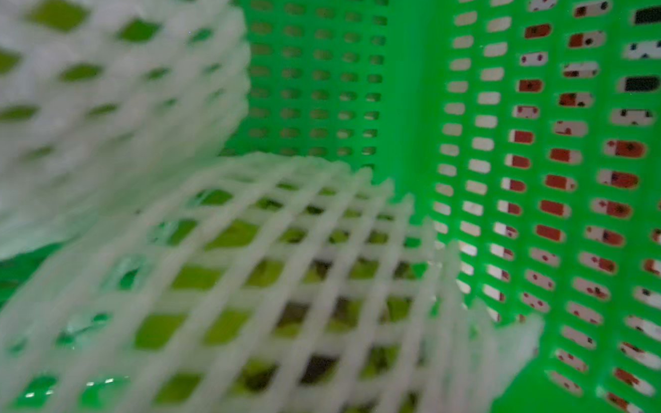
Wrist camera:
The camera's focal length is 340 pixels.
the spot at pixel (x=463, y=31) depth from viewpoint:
13 centimeters.
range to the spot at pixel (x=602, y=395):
11 centimeters.
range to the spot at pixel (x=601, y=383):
11 centimeters.
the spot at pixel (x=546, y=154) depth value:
11 centimeters.
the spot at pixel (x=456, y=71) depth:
13 centimeters.
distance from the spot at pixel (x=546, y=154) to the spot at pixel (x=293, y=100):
8 centimeters.
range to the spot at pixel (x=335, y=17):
12 centimeters.
